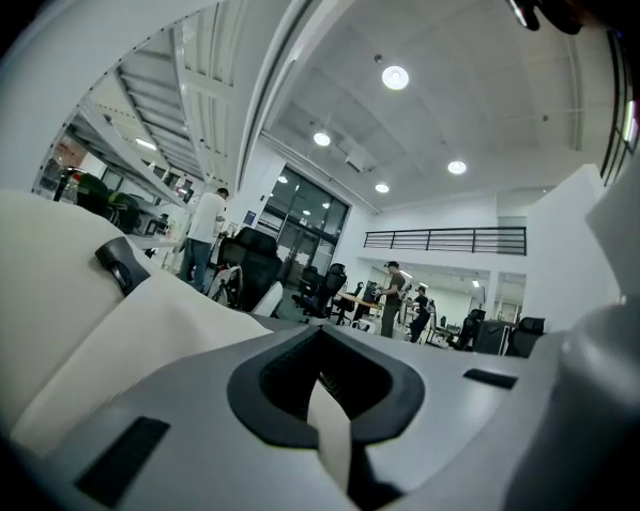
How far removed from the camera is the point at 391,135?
413.4cm

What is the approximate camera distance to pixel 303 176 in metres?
6.01

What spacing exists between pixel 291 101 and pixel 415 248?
6543 mm

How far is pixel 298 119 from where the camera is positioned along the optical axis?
453.0 cm

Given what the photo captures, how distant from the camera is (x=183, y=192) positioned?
3823 millimetres

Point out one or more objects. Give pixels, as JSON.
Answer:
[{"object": "cream strip", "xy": [333, 442]}]

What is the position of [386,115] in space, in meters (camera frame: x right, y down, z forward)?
(1.984, -4.084, 3.593)

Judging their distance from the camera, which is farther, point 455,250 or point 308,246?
point 308,246

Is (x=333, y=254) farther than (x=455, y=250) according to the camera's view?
Yes

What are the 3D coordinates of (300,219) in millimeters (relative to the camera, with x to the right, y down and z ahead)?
(-764, -1384, 6079)

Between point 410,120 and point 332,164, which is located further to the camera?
point 332,164

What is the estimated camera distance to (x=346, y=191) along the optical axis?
6.85 metres

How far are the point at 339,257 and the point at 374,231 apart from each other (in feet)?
6.60

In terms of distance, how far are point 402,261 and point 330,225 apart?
10.699ft

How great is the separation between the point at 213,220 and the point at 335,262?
5.09 meters

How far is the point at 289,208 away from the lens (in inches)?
229.64

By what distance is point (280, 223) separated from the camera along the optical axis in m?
5.71

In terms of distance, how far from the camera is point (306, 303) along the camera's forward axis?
2265 mm
